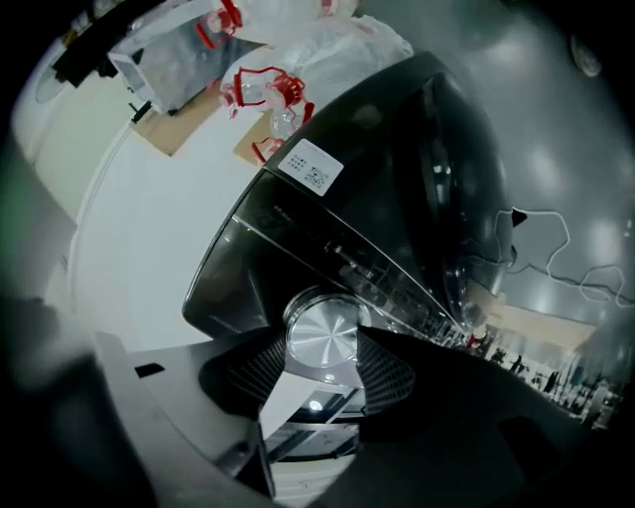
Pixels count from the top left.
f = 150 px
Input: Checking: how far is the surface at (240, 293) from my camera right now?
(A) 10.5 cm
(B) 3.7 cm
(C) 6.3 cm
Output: A
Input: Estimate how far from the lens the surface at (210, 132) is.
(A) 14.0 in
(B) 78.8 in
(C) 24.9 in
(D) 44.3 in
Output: C
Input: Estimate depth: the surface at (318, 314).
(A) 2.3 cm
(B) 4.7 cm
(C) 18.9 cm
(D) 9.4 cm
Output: D
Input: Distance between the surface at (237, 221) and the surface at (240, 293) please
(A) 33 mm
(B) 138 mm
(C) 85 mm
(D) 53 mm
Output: D
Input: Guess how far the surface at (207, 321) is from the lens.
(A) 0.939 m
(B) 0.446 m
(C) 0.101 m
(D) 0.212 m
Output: C
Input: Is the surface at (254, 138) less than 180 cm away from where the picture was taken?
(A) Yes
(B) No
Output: A
